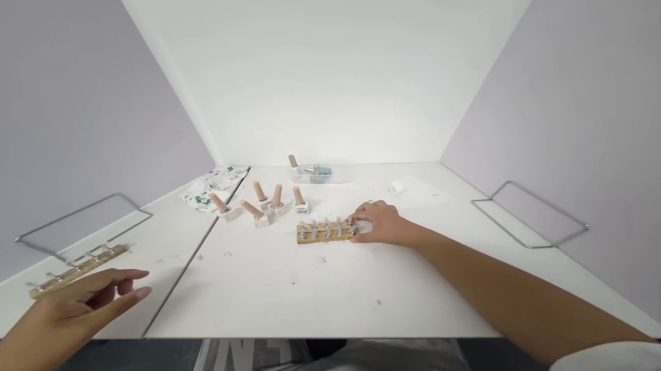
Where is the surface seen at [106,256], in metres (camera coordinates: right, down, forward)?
(-0.386, 0.161, 0.316)

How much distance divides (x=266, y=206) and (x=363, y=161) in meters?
0.343

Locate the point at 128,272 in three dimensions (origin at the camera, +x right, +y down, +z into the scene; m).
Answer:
(-0.245, 0.140, 0.224)

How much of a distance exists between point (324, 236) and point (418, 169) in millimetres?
391

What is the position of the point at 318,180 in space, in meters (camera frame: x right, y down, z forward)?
(-0.032, -0.017, 0.504)

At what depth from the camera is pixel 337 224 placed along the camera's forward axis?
0.366 m

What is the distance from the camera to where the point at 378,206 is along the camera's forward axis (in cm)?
39.9

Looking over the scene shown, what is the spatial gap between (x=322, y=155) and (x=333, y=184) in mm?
146

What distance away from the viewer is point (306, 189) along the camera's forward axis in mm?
493

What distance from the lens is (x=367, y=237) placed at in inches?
13.33

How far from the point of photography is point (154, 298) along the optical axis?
266 millimetres

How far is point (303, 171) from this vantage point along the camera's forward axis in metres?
0.566

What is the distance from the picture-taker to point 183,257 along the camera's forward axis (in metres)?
0.325

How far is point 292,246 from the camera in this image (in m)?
0.349

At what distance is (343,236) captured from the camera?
36.2 cm

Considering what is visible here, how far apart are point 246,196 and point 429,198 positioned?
1.420 ft
